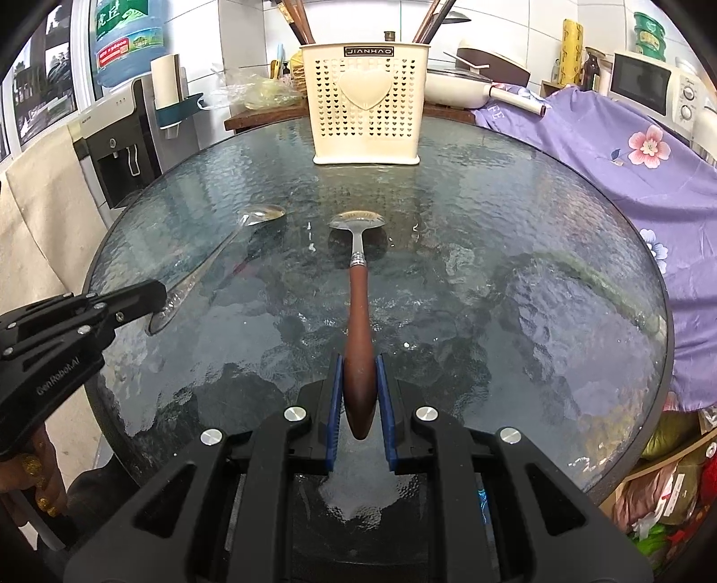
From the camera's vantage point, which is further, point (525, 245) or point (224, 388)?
point (525, 245)

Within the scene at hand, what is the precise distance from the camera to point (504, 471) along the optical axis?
0.176 feet

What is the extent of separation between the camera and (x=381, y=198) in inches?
10.07

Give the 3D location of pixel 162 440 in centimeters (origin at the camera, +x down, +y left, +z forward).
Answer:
(7.9, 10.3, 10.2)

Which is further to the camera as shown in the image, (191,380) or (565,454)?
(191,380)

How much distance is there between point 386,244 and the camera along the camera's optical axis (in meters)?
0.206

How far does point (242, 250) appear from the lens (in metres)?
0.207

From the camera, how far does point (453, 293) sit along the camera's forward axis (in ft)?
0.559

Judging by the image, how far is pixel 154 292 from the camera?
13.5cm

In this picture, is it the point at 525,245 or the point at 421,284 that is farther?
the point at 525,245

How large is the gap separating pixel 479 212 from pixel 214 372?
255 millimetres

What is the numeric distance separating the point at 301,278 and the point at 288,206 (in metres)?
0.105

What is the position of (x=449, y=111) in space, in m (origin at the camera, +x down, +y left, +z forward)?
(-0.540, -0.279, 0.680)

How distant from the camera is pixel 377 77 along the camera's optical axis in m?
0.238

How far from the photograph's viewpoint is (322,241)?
0.210 metres

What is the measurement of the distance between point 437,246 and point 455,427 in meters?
0.154

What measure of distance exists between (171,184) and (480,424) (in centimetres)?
47.9
